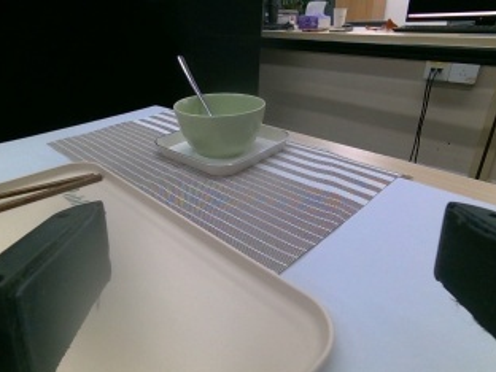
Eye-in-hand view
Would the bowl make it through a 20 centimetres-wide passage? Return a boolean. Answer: true
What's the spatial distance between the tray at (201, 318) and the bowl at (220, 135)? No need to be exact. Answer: around 25 centimetres
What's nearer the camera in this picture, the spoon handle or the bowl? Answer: the bowl
